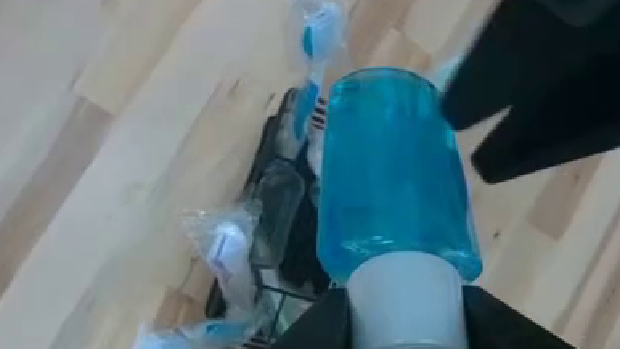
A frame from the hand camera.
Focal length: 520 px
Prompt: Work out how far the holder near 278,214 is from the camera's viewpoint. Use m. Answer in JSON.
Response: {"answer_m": 0.306}

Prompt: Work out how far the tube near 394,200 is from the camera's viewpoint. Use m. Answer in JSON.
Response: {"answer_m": 0.107}

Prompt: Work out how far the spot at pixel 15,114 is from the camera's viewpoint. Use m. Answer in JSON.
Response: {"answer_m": 0.379}

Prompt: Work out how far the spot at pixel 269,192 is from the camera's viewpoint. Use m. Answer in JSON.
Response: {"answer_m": 0.308}

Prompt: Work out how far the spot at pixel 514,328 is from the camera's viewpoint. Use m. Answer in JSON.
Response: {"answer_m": 0.080}

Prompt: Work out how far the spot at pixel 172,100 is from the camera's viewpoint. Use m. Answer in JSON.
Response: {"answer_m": 0.396}

